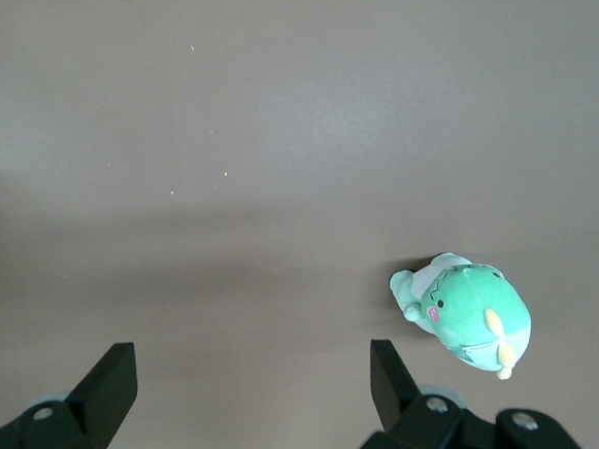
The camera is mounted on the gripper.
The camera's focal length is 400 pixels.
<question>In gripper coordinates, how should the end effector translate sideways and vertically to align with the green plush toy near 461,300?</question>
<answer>right by 202 mm, down by 70 mm</answer>
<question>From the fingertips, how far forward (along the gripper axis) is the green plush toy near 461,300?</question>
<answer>242 mm</answer>
